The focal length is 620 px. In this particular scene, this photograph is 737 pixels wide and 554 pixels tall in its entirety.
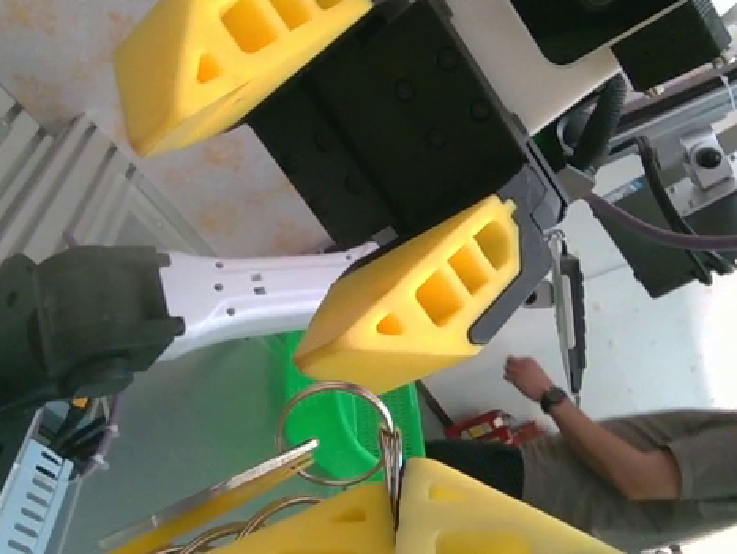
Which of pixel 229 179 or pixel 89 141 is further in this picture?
pixel 229 179

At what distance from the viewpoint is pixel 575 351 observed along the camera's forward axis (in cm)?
67.0

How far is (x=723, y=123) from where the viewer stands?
0.74 metres

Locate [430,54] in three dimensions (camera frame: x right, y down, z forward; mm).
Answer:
(17, -60, 165)

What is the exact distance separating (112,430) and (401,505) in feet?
1.61

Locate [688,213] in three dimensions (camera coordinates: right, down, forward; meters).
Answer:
(0.349, -0.069, 0.661)

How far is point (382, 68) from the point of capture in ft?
0.56

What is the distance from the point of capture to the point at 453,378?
4107 millimetres

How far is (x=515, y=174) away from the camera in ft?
0.54

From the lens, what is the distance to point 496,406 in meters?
4.30

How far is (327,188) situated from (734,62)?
24.84 inches

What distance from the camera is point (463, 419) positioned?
4.39m

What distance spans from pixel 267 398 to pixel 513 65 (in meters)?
0.66

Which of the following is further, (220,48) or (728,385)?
(728,385)

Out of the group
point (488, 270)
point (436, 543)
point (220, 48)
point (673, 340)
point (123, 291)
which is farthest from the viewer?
point (673, 340)

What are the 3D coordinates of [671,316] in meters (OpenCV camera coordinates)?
(1.901, 0.248, 3.820)

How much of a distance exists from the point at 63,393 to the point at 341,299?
0.971ft

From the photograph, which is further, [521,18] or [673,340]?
[673,340]

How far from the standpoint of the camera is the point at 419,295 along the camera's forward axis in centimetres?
14.0

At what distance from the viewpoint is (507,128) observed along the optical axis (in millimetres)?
167

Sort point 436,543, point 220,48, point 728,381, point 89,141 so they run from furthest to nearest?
point 728,381
point 89,141
point 220,48
point 436,543

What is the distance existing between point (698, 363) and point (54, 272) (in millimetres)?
4477

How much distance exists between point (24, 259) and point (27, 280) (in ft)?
0.07
